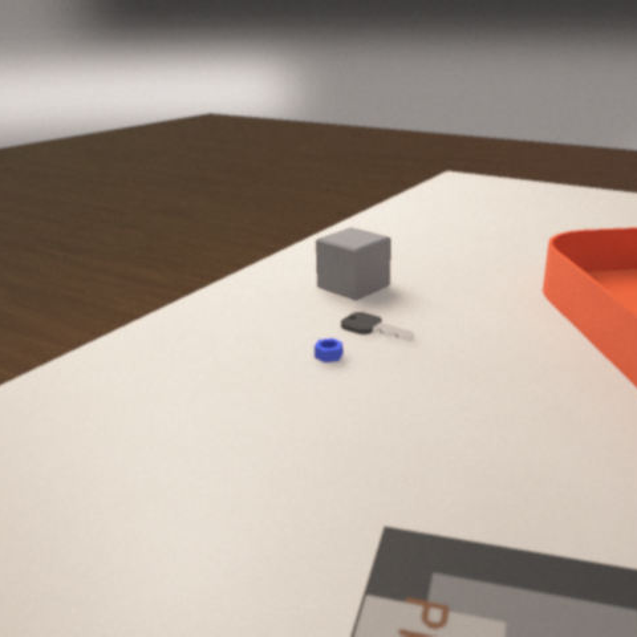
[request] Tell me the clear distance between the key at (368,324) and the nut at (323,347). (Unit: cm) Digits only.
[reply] 2.1
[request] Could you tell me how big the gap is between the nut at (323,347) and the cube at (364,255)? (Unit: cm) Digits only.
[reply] 6.1
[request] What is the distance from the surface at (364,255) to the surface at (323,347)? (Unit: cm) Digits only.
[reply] 7.6
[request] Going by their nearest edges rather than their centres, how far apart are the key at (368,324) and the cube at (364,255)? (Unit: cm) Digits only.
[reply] 2.1
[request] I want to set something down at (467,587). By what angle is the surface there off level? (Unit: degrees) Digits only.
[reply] 0
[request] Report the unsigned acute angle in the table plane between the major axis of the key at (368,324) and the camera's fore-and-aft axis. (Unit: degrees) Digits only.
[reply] 52
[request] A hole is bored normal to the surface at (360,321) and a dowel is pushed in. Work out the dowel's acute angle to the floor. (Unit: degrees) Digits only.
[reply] 88
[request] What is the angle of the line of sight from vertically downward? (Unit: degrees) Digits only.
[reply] 65
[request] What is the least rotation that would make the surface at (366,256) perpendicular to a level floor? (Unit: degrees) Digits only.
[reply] 0
